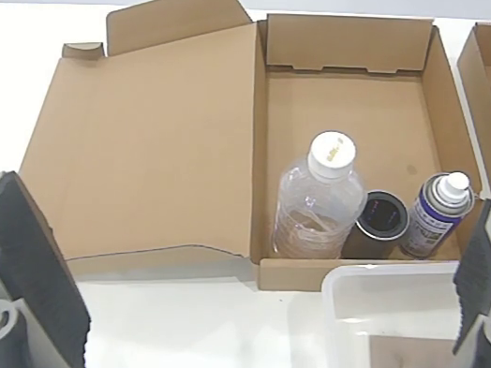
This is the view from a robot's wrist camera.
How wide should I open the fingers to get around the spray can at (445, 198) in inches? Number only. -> 1.6
